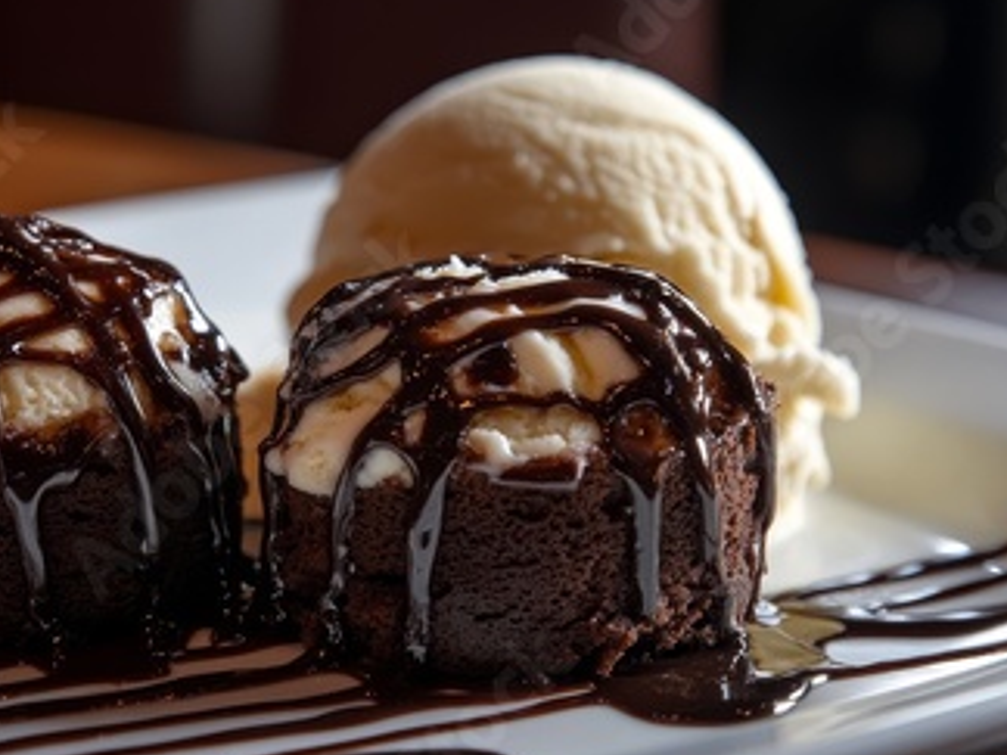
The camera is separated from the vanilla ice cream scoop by eighteen inches.
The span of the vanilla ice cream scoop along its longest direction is three inches.
